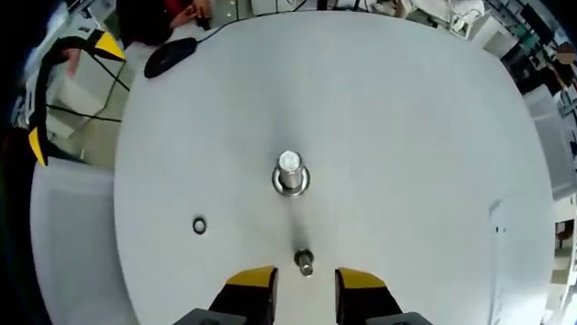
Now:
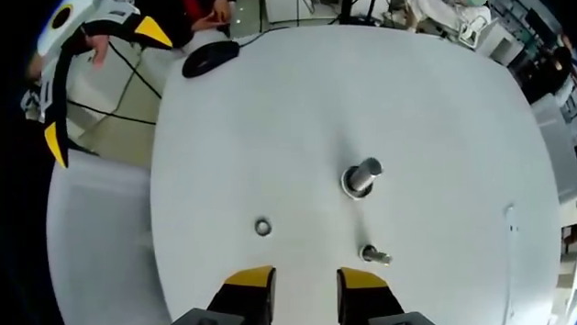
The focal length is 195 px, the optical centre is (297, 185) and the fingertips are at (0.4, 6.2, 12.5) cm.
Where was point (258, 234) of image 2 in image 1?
[195, 232]
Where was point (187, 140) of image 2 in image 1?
[144, 140]
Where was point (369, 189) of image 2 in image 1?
[304, 187]
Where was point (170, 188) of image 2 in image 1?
[129, 188]
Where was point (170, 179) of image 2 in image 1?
[129, 179]
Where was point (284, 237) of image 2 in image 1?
[220, 236]
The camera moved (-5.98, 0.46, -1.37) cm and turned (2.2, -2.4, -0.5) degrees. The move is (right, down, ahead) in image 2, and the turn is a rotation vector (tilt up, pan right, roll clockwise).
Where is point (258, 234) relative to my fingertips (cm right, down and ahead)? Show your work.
In image 1: (195, 232)
Lens distortion: too large to triangulate
Estimated depth ≈ 20.5 cm
Right of the camera ≈ -4.3 cm
Down from the camera ≈ 5.4 cm
From the fingertips = (right, down, depth) - fingertips = (-4.3, 5.4, 20.5) - (0.4, 6.2, 12.5) = (-4.7, -0.8, 8.0) cm
Is that point where the fingertips would close? no
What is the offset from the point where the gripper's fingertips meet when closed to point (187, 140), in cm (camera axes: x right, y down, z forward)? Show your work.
In image 1: (144, 140)
Lens distortion: too large to triangulate
Estimated depth ≈ 23.7 cm
Right of the camera ≈ -15.5 cm
Down from the camera ≈ -6.3 cm
From the fingertips = (right, down, depth) - fingertips = (-15.5, -6.3, 23.7) - (0.4, 6.2, 12.5) = (-15.9, -12.5, 11.2) cm
Is that point where the fingertips would close? no
